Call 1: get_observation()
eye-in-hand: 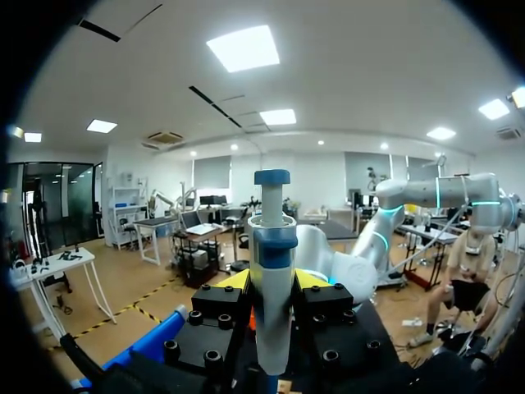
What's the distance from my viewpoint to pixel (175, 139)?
11.6 ft
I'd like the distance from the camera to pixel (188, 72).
4.5 ft
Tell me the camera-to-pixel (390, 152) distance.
14.6 ft
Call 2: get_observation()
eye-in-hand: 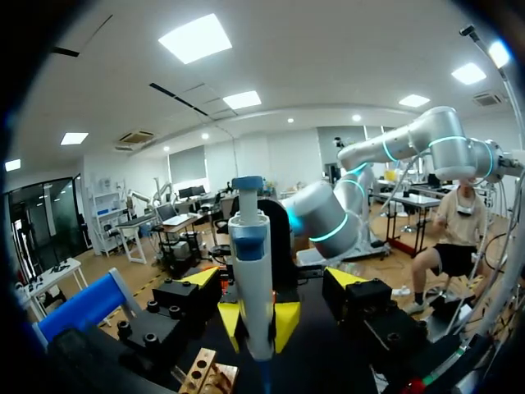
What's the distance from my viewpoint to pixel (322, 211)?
1.1 ft
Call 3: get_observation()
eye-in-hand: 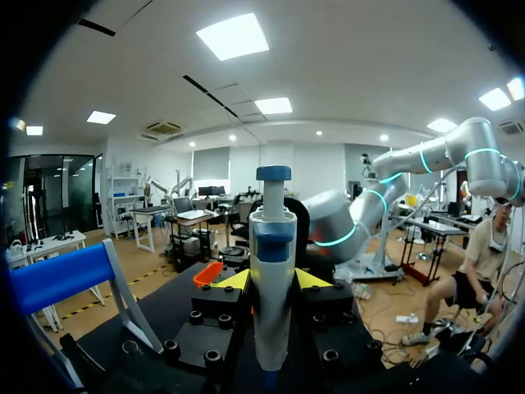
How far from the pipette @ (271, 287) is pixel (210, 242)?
9.9 ft
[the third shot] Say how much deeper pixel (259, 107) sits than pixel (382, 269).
3.4 ft
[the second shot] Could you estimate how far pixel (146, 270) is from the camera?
7.1 ft
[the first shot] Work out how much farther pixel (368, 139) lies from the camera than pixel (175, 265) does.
3.3 ft
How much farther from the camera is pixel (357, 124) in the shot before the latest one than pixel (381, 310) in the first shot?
10.8 ft
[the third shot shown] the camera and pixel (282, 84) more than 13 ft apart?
no
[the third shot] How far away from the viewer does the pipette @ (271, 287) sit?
0.3 ft
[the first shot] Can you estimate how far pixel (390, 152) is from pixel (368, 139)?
5.5 ft
